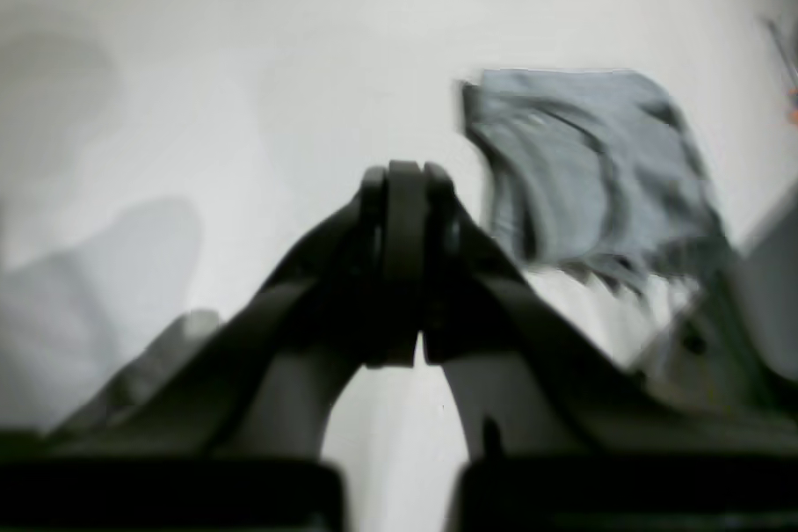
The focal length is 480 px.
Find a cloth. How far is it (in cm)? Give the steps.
Pixel: (604, 212)
Opposite edges: (569, 72), (620, 284)
Apparent size = sqrt((620 - 569)^2 + (284 - 72)^2) = 218 px
Real size: about 20.0 cm
Distance from the camera = focal length * real size / apparent size = 480 * 20.0 / 218 = 44.0 cm
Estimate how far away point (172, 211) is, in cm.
24.2
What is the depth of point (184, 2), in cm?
26.6
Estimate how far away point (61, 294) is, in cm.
21.1
